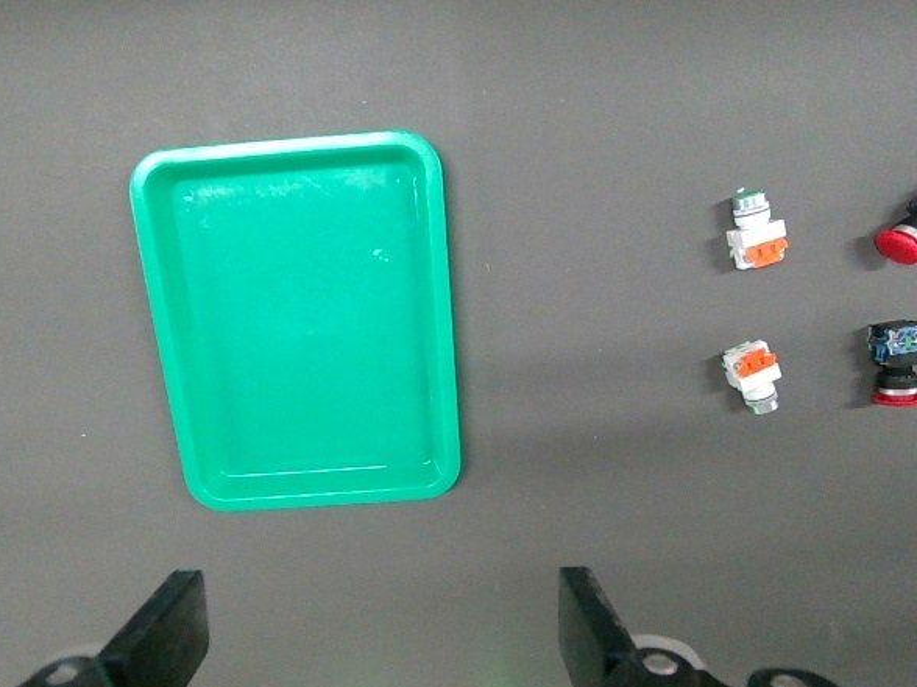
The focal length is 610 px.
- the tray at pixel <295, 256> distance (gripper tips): 43 cm.
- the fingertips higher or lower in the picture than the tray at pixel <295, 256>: Lower.
